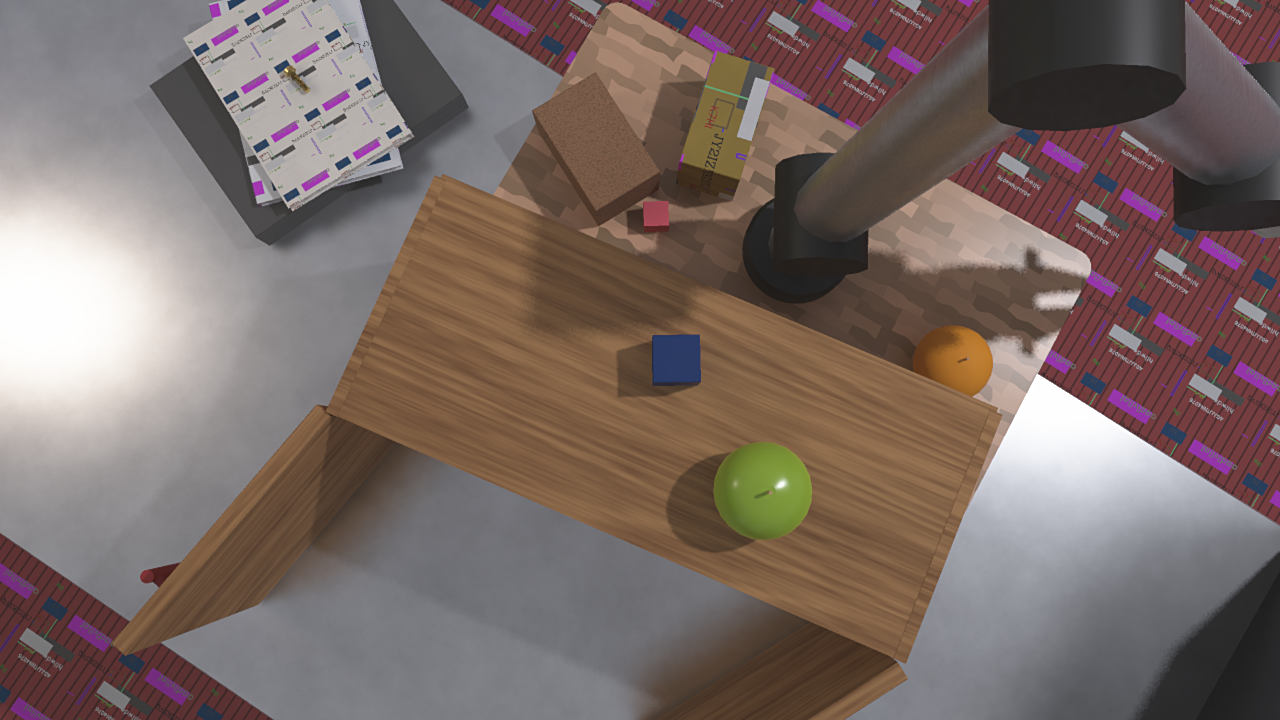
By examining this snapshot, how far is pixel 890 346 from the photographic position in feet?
3.225

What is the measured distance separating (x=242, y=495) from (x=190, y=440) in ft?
0.993

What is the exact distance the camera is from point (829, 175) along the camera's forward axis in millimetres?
725

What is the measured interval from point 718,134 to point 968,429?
1.246ft

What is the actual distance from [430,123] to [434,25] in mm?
118

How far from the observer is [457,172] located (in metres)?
1.001

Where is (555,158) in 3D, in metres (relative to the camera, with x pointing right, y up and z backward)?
(-0.088, 0.210, -0.999)

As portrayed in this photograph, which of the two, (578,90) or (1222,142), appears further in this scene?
(578,90)

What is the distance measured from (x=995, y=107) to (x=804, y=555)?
0.369 metres

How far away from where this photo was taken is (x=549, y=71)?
1013mm

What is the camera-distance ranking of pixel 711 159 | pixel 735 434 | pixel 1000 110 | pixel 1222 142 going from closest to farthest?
pixel 1000 110 < pixel 1222 142 < pixel 735 434 < pixel 711 159

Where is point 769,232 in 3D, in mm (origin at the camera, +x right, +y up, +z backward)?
(129, 127, -959)

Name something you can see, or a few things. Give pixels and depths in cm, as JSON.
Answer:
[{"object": "box", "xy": [597, 149], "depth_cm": 93.8}]

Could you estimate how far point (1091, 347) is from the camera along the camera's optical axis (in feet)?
5.257

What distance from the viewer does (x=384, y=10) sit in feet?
3.213

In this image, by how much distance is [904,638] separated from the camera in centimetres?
70.5

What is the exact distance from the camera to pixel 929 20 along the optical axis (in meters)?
1.660
